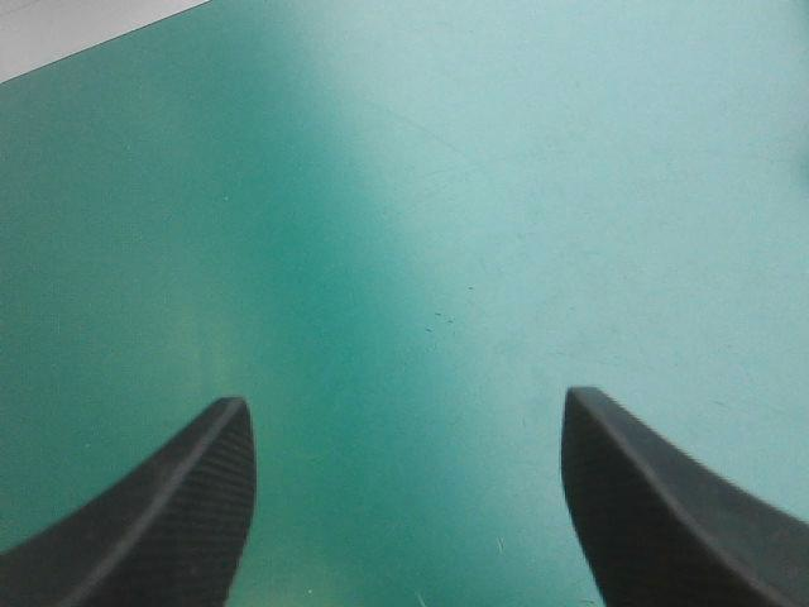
Counting only the direction the gripper points, the smooth teal-green cover at (405, 190) is ahead of the jaw tips by 37.5 centimetres.
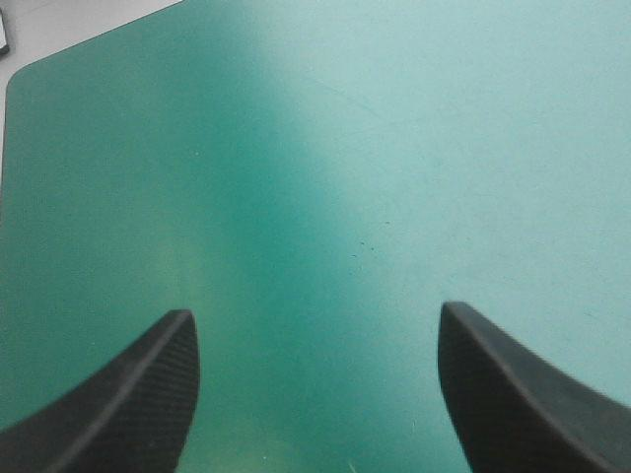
Counting only the direction the gripper points, the teal-green cover at (315, 149) is ahead of the jaw tips by 37.6 centimetres.
